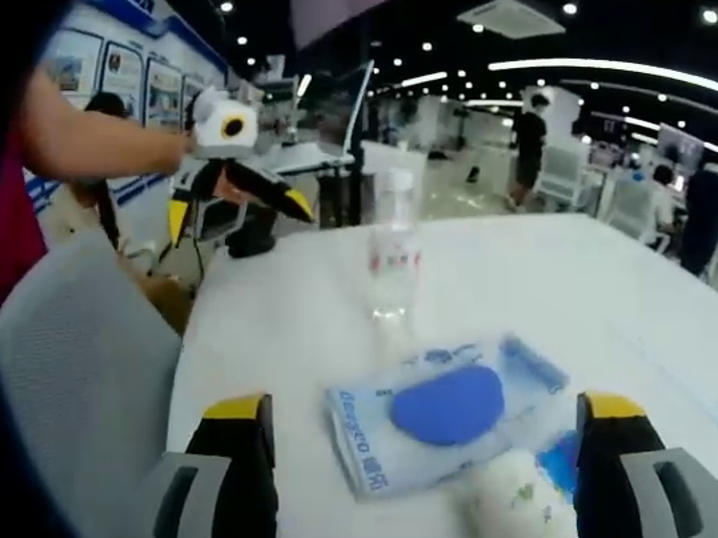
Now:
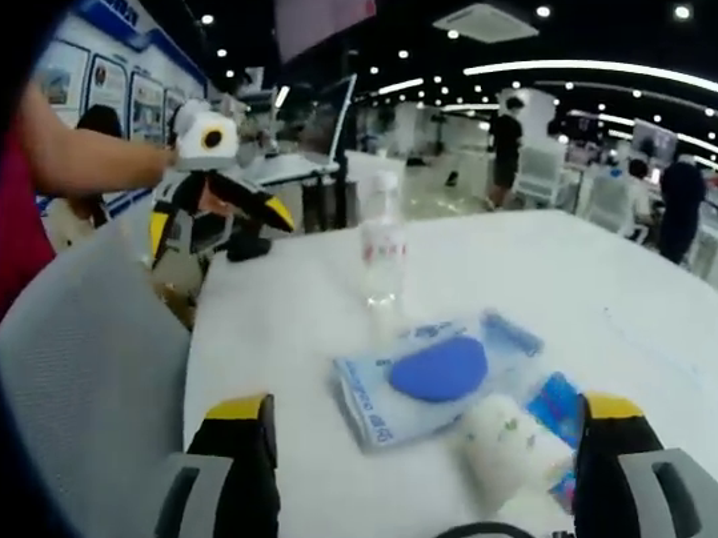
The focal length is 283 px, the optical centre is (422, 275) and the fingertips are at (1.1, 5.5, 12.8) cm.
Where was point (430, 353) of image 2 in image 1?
[440, 384]
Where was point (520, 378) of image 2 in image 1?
[539, 423]
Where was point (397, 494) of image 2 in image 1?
out of view
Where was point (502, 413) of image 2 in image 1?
[517, 477]
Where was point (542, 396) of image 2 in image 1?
[562, 446]
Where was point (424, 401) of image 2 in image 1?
[428, 444]
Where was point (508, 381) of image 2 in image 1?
[525, 424]
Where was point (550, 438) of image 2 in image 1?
[567, 509]
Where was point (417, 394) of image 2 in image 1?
[421, 435]
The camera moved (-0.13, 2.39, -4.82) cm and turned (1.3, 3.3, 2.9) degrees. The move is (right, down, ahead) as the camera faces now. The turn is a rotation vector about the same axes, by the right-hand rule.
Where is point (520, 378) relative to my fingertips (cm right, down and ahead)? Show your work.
Same point in image 1: (539, 423)
Lens distortion: too large to triangulate
Depth: about 26.9 cm
Right of the camera: about 10.2 cm
Down from the camera: about 10.8 cm
From the fingertips = (right, down, depth) - fingertips = (10.2, 10.8, 26.9) - (1.1, 5.5, 12.8) = (9.1, 5.3, 14.1) cm
Would the fingertips close on that exact spot? no
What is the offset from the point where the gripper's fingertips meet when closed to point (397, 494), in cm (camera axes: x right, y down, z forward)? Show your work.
Same point in image 1: out of view, so can't triangulate
Depth: about 16.6 cm
Right of the camera: about -1.9 cm
Down from the camera: about 16.6 cm
From the fingertips = (right, down, depth) - fingertips = (-1.9, 16.6, 16.6) - (1.1, 5.5, 12.8) = (-3.0, 11.1, 3.8) cm
Would the fingertips close on that exact spot? no
